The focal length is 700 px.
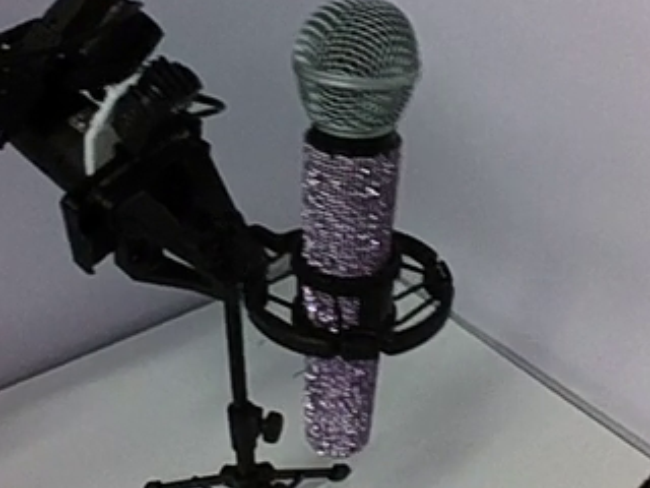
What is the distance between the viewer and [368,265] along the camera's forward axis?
1.009 feet

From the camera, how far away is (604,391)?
67.6cm

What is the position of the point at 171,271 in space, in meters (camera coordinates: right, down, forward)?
(-0.088, 0.016, 0.394)

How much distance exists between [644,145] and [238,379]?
15.27 inches

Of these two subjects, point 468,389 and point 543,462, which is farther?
point 468,389

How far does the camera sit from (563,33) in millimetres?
581

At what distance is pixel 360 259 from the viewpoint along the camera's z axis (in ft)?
0.998

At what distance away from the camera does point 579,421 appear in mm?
659

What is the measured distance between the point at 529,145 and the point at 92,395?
506mm

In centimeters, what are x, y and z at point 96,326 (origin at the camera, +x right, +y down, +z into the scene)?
(-25.1, 9.1, 73.7)

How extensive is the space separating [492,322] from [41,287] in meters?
0.493

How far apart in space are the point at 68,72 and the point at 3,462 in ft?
1.323

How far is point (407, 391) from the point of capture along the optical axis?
0.700m

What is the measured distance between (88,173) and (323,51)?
0.583ft

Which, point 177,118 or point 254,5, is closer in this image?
point 177,118

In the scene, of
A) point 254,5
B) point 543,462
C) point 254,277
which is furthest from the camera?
point 254,5

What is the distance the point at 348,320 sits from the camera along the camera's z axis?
0.314 m

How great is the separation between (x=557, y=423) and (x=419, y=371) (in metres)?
0.156

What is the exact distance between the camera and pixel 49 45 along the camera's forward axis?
0.378 m

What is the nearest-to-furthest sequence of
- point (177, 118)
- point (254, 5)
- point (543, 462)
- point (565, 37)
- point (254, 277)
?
1. point (254, 277)
2. point (177, 118)
3. point (565, 37)
4. point (543, 462)
5. point (254, 5)

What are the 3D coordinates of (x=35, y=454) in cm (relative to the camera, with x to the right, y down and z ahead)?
(-27.7, 20.2, 61.0)

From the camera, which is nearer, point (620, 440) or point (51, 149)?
point (51, 149)

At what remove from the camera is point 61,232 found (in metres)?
0.659
